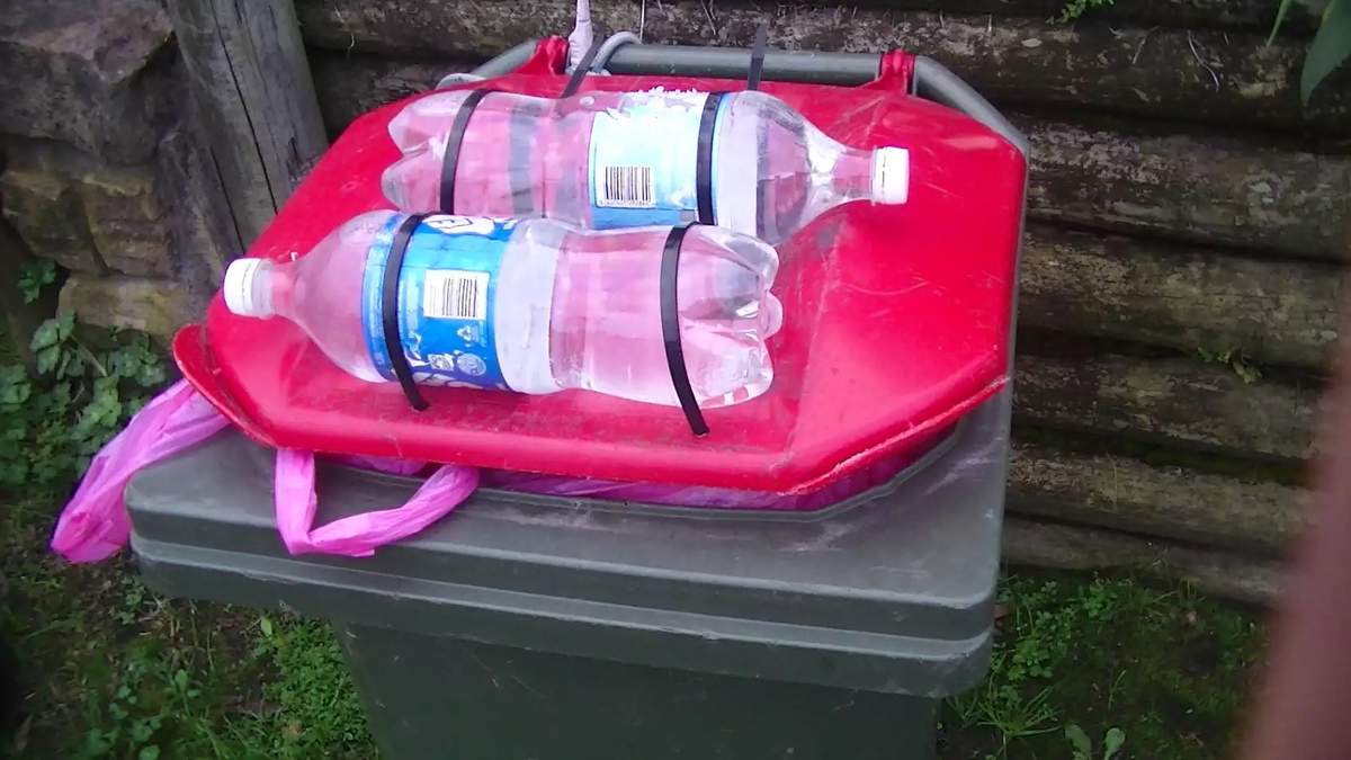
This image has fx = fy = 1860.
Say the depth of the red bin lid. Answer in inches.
around 41.6 inches

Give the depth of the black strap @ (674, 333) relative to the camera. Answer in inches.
around 40.3 inches

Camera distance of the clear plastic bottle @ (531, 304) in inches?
around 42.3 inches

